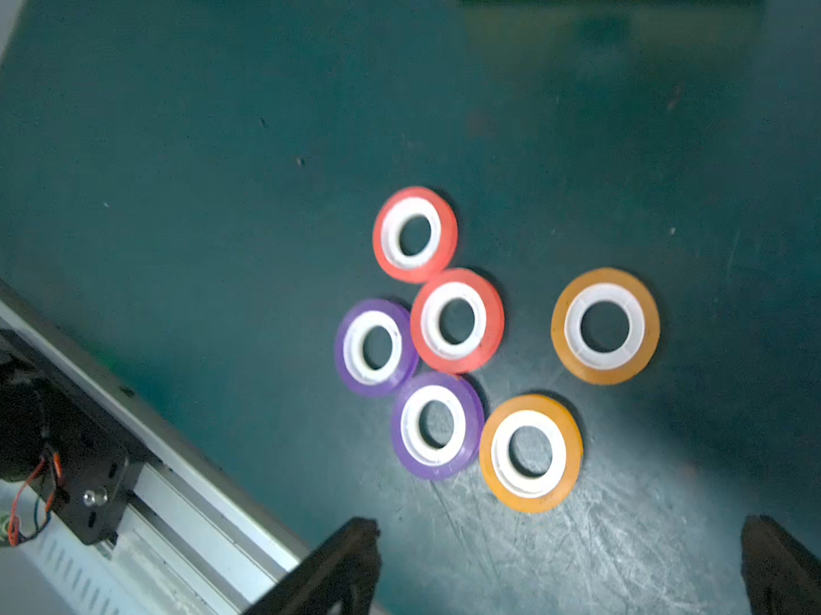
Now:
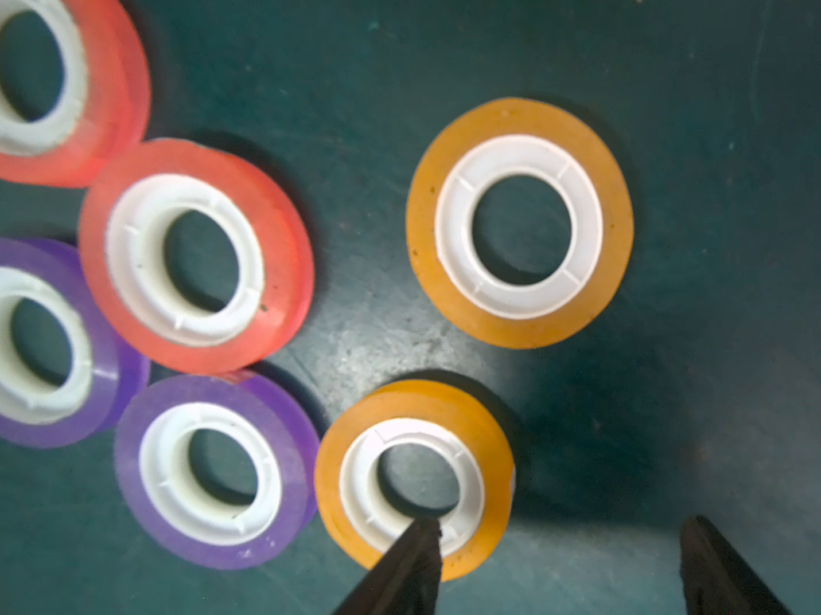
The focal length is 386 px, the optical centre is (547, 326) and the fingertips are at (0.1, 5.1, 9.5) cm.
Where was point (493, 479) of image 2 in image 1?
[570, 454]
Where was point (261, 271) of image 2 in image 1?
[483, 329]
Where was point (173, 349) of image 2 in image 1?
[434, 358]
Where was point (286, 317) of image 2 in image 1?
[487, 351]
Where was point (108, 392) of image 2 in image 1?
[400, 375]
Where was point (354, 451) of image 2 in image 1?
[502, 426]
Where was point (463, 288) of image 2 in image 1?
[573, 349]
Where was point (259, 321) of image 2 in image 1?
[475, 352]
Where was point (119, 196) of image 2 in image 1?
[435, 289]
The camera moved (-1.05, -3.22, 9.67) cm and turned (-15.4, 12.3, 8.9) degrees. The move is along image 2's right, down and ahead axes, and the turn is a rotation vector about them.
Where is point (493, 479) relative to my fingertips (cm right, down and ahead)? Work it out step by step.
Same point in image 1: (570, 454)
Lens distortion: small
Without the rotation = (570, 454) rotated by (15.4, -12.3, -8.9) degrees = (498, 348)
Parallax in y = 348 − 479 = -131 px
Pixels from centre = 348 − 326 = 22 px
Depth = (focal length × move down − pixels from centre × move ahead) / parallax = (386 × (-3.22) − 22 × 9.67) / (-131) = (-1242.92 − 212.74) / (-131) = -1455.66 / (-131) = 11.1 cm
Right of the camera ≈ -1.6 cm
Down from the camera ≈ 4.1 cm
From the fingertips = (right, down, depth) − fingertips = (-1.6, 4.1, 11.1) − (0.1, 5.1, 9.5) = (-1.7, -1.0, 1.6) cm
Would the fingertips close on that exact spot? no
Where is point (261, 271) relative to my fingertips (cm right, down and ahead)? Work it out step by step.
Same point in image 1: (483, 329)
Lens distortion: small
Without the rotation = (483, 329) rotated by (15.4, -12.3, -8.9) degrees = (382, 238)
Parallax in x = 382 − 261 = 121 px
Pixels from centre = 382 − 547 = -165 px
Depth = (focal length × move right − pixels from centre × move ahead) / parallax = (386 × (-1.05) − (-165) × 9.67) / 121 = (-405.3 − (-1595.55)) / 121 = 1190.25 / 121 = 9.8 cm
Right of the camera = (x − centre x) × depth / focal length = (261 − 547) × 9.8 / 386 = -7.3 cm
Down from the camera = (y − centre y) × depth / focal length = (271 − 326) × 9.8 / 386 = -1.4 cm
From the fingertips = (right, down, depth) − fingertips = (-7.3, -1.4, 9.8) − (0.1, 5.1, 9.5) = (-7.4, -6.5, 0.3) cm
Would the fingertips close on that exact spot? no
